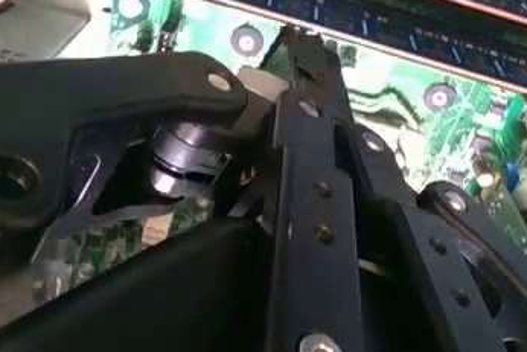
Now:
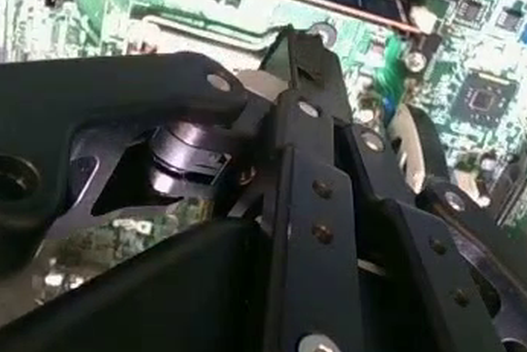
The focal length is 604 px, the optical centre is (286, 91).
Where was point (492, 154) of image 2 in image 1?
out of view
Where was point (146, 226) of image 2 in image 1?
hidden
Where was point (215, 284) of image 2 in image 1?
on the gripper
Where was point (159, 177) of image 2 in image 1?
on the gripper
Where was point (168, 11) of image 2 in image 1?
hidden
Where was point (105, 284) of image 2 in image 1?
on the gripper
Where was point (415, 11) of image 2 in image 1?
out of view
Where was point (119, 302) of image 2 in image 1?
on the gripper
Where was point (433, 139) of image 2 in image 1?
out of view
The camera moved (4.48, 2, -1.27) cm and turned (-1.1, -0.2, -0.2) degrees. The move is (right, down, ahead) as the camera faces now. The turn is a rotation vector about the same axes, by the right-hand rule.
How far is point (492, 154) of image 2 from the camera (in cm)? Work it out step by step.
Match in image 1: out of view, so can't triangulate
Depth ≈ 25.8 cm
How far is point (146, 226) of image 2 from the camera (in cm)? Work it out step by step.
Match in image 1: hidden, so can't triangulate
Depth ≈ 29.3 cm
